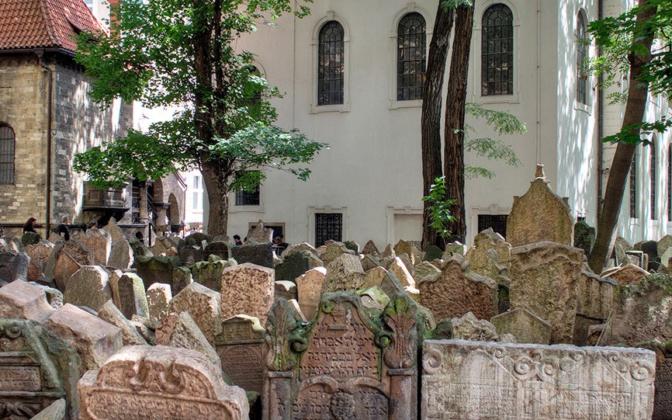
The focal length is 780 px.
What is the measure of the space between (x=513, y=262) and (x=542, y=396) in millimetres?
3856

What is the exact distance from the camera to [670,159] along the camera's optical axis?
102ft

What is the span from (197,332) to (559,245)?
163 inches

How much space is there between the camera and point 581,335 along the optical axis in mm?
8184

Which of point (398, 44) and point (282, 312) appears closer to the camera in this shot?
point (282, 312)

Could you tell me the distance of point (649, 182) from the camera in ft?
90.8

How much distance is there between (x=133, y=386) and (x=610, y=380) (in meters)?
2.68

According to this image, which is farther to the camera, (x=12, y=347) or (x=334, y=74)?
(x=334, y=74)

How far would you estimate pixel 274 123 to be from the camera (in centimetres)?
2407

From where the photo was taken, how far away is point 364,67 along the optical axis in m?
23.4

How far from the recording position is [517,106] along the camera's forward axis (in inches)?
853

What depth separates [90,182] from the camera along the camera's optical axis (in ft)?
64.8

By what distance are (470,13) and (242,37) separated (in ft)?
32.5

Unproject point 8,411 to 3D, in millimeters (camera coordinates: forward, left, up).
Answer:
(4801, 2048, -1255)

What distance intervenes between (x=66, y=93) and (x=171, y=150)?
8.35 metres

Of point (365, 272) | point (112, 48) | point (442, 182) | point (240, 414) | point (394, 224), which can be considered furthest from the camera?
point (394, 224)

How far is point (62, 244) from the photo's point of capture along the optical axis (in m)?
12.3

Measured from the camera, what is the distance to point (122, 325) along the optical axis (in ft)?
19.7

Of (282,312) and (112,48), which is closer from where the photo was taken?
(282,312)

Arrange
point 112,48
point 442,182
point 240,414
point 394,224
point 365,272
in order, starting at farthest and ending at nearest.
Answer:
1. point 394,224
2. point 112,48
3. point 442,182
4. point 365,272
5. point 240,414

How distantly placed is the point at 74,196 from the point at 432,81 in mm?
13221

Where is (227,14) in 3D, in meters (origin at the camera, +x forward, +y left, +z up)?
(21.23, 2.97, 5.35)

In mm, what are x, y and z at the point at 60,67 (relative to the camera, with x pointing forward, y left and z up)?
(24895, 8893, 4614)
